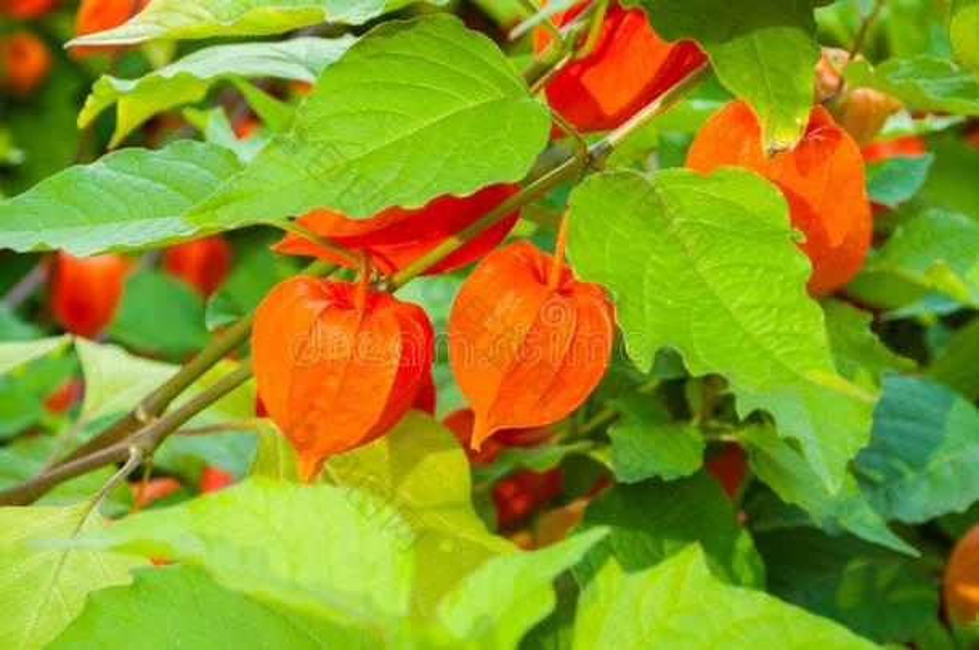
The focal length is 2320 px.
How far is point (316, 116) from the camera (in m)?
0.51
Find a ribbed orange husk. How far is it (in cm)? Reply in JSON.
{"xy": [406, 230], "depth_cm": 56.3}
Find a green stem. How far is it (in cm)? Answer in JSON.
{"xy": [548, 180], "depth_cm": 55.9}
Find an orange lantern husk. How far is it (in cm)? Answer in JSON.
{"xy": [527, 341], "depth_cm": 54.8}
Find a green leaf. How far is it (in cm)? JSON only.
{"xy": [394, 130], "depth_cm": 51.5}
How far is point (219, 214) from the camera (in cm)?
49.7
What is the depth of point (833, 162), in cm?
55.8
